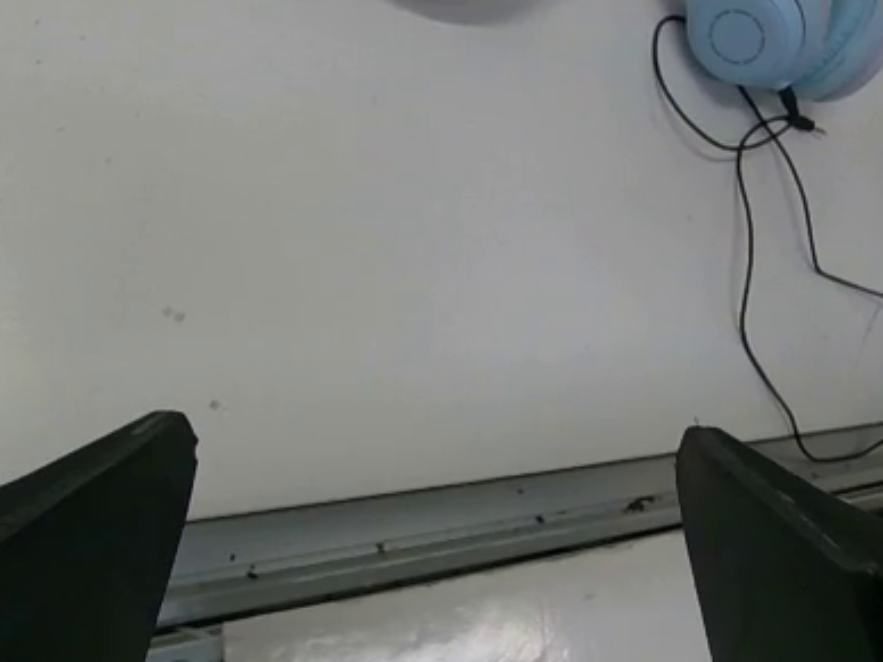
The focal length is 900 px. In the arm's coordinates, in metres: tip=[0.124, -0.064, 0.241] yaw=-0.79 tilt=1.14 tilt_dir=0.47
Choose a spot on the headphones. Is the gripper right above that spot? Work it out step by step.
Headphones: pixel (781, 21)
Where the gripper would land: (118, 461)
Offset right in the image ≈ 0.321 m
Offset up in the image ≈ 0.247 m
Image right, in the arm's axes = (cos(yaw), sin(yaw)) = (cos(-0.79), sin(-0.79)) = (0.704, -0.710)
Image up, in the arm's axes = (-sin(yaw), cos(yaw)) = (0.710, 0.704)
Move = offset right × image right + offset up × image up = 0.321 × (0.704, -0.710) + 0.247 × (0.710, 0.704) = (0.401, -0.054) m
Goal = tip + move = (0.124, -0.064) + (0.401, -0.054) = (0.525, -0.118) m
Length of the move = √(0.401² + (-0.054)²) = 0.405 m
Lined up (within 0.02 m)? 0.405 ≥ 0.02, so no
